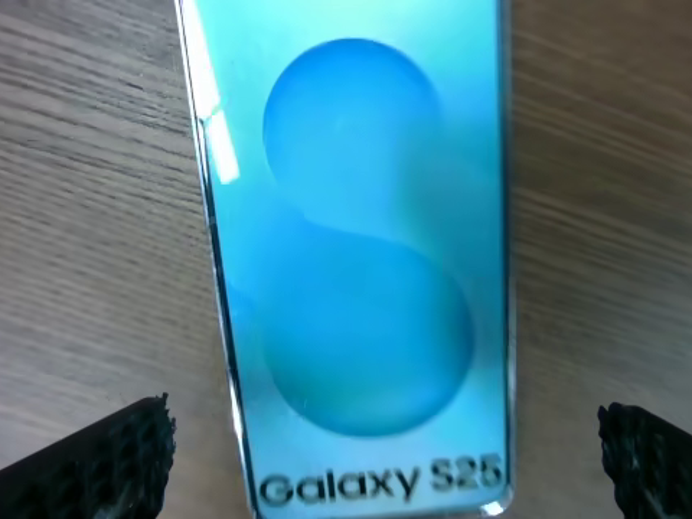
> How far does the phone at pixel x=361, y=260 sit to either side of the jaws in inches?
Just about 0.3 inches left.
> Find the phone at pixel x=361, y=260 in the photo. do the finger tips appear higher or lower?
In the photo, the finger tips appear lower than the phone at pixel x=361, y=260.
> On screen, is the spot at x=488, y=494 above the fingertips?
No.
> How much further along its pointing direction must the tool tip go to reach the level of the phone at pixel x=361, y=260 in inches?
Still 1.1 inches.
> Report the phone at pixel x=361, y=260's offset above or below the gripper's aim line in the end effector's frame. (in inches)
It's 0.9 inches up.
